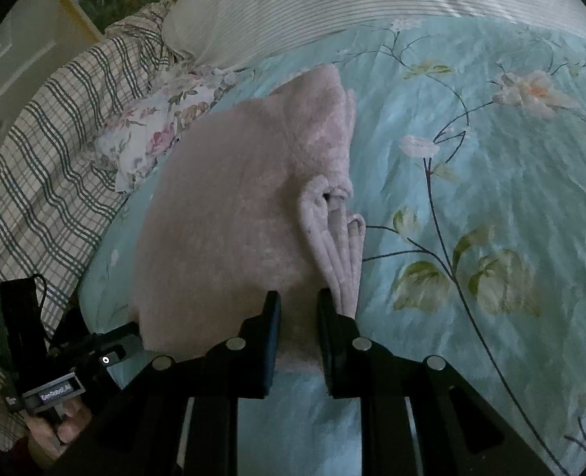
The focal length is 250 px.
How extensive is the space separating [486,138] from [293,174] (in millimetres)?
159

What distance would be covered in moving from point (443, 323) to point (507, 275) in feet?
0.136

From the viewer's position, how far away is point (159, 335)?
15.7 centimetres

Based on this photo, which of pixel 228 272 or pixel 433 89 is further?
pixel 433 89

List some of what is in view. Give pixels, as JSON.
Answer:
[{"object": "small white label", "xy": [57, 392]}]

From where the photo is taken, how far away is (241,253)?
148 millimetres

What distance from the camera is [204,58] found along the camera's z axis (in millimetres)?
542

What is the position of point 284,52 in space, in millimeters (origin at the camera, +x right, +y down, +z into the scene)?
(-24, -437, 452)

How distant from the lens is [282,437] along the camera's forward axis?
0.303ft

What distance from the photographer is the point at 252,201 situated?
0.524 ft

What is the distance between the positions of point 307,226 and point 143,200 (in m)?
0.426

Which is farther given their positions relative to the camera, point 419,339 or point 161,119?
point 161,119

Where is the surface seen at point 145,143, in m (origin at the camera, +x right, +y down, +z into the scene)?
(-0.364, -0.229, 0.486)

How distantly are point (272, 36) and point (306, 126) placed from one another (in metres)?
0.471

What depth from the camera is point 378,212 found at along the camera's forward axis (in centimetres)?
15.0

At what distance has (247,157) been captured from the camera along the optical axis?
0.602 ft

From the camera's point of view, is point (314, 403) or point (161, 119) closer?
point (314, 403)

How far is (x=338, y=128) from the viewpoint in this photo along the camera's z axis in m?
0.157
